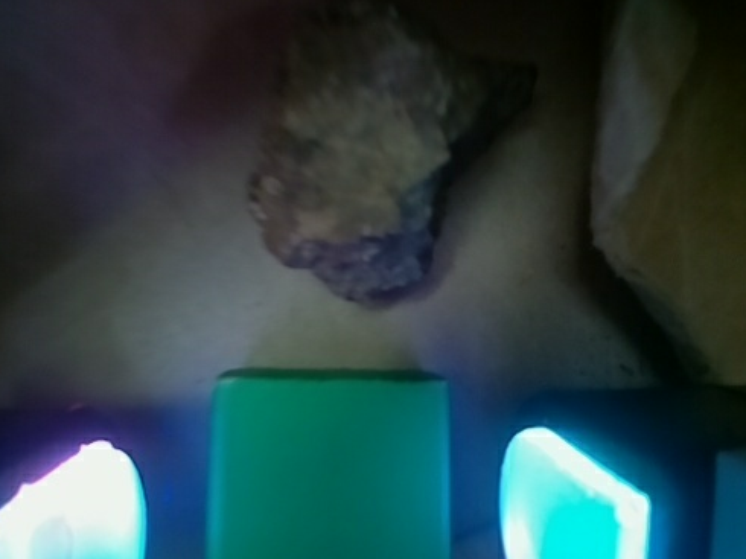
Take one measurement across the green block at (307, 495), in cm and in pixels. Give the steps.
Actual span: about 2.8 cm
Edges: (210, 495), (448, 495)
Apparent span = 448 - 210 = 238 px
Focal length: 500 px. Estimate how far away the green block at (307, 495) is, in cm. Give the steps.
Distance = focal length * actual span / apparent span = 500 * 2.8 / 238 = 5.9 cm
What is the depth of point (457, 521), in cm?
7.1
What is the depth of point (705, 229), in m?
0.069
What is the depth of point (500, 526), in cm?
7.0
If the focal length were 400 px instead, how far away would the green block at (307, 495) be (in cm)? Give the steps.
Distance = focal length * actual span / apparent span = 400 * 2.8 / 238 = 4.7 cm
